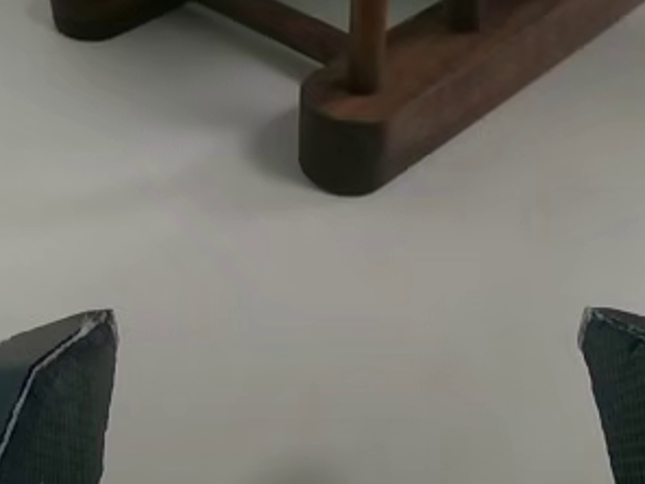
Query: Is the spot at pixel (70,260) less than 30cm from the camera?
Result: yes
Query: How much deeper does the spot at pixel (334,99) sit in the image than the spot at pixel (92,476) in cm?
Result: 9.5cm
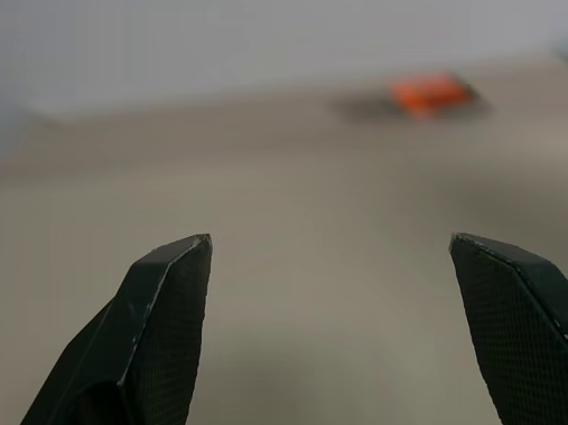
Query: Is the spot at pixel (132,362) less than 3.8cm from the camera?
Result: no
